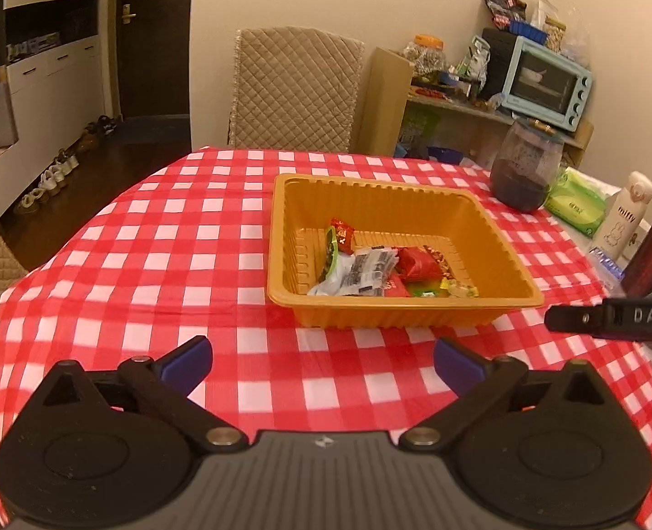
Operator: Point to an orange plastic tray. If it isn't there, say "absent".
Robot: (404, 307)
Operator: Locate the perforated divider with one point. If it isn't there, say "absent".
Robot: absent
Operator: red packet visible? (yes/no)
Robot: yes
